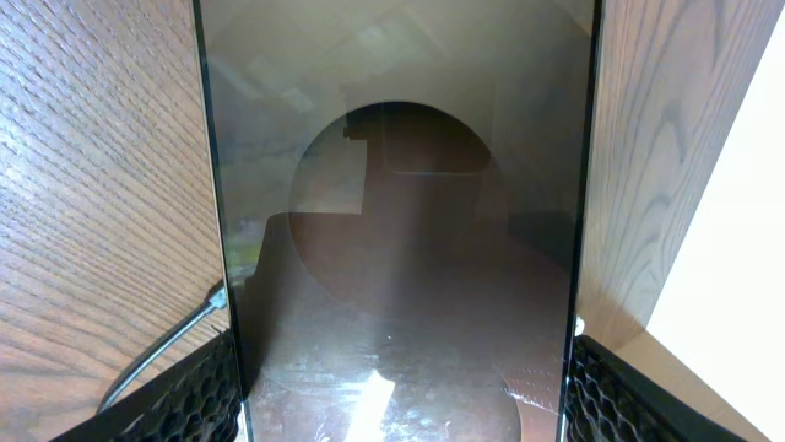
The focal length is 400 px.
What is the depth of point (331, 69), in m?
0.081
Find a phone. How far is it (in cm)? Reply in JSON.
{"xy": [399, 109], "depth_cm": 8.3}
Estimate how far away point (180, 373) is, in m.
0.076
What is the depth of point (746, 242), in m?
0.485
